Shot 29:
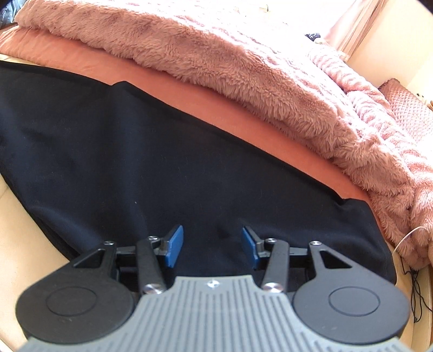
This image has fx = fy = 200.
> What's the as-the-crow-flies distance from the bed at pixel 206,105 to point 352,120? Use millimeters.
about 329 millimetres
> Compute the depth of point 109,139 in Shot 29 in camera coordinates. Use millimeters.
about 190 millimetres
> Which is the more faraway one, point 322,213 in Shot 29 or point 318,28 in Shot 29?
point 318,28 in Shot 29
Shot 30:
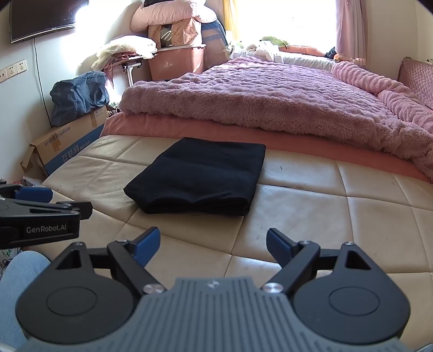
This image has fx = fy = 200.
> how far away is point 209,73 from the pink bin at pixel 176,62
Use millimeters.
about 602 millimetres
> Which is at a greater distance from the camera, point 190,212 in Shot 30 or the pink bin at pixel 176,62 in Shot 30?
the pink bin at pixel 176,62 in Shot 30
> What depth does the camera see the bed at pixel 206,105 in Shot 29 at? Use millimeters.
about 291 millimetres
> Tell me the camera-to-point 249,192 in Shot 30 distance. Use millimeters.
about 326 millimetres
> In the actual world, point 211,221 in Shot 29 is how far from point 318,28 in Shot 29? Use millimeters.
about 2476 millimetres
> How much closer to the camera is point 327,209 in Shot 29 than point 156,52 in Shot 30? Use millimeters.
1393 millimetres
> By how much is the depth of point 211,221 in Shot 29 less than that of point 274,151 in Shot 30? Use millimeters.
324 millimetres
